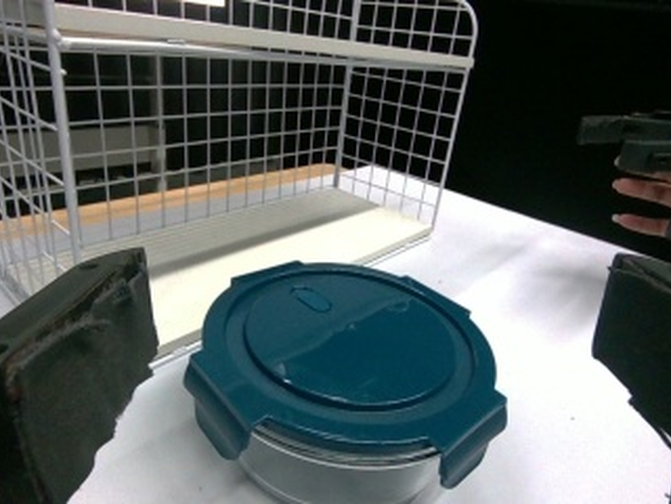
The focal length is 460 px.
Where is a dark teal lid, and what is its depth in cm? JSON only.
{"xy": [342, 362], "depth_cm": 21.6}
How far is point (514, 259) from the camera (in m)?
0.52
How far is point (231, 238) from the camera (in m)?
0.44
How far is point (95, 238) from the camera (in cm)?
40.6
